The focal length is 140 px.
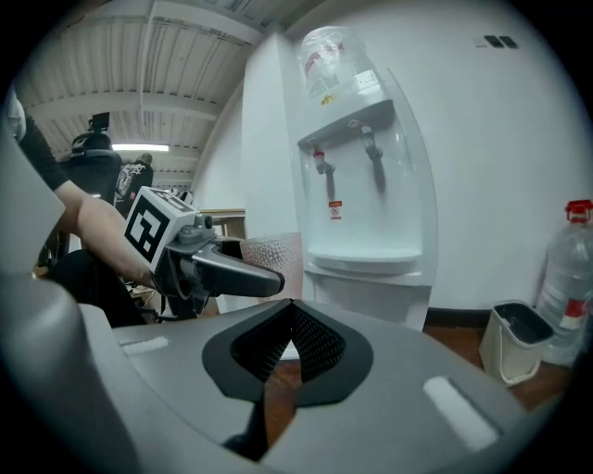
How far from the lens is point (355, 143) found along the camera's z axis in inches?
10.51

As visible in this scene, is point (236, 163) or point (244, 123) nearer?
point (244, 123)

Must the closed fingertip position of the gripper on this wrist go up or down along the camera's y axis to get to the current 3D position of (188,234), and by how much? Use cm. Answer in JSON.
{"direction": "up", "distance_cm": 5.1}

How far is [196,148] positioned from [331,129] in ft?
14.04

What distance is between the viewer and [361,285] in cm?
31.4

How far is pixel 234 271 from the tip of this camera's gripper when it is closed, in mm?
52

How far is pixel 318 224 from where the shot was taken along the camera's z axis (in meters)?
0.35

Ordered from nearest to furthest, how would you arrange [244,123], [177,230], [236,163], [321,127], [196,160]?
[177,230], [321,127], [244,123], [236,163], [196,160]

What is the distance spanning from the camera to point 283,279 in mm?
131

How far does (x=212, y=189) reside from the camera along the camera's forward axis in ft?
7.96

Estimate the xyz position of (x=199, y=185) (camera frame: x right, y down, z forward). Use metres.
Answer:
(-2.617, -1.298, 3.291)

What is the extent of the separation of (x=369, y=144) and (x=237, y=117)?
2.15 m

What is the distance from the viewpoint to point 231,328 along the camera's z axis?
5.9cm

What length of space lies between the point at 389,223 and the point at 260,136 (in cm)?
91.9

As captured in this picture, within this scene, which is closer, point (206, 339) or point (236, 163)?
point (206, 339)

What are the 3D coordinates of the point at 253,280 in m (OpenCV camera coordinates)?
(-0.038, 0.044, 0.121)

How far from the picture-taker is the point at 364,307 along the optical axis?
32.0 centimetres

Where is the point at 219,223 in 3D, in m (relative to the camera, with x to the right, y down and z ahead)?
(-1.101, -0.136, 1.875)

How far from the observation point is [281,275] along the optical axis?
13.1 centimetres

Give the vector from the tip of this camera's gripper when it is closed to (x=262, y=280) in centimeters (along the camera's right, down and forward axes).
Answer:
(-2.3, -1.0, 1.5)

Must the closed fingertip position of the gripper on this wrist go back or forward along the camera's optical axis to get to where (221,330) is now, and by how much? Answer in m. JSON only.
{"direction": "back", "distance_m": 0.051}

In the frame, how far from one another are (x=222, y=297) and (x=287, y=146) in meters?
0.71

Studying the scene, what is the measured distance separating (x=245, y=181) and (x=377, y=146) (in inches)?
37.04

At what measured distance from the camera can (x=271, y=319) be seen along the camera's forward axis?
7.7 centimetres

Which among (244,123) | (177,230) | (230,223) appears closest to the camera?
(177,230)

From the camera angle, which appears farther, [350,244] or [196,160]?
[196,160]

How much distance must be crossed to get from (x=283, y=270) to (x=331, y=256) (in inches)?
6.17
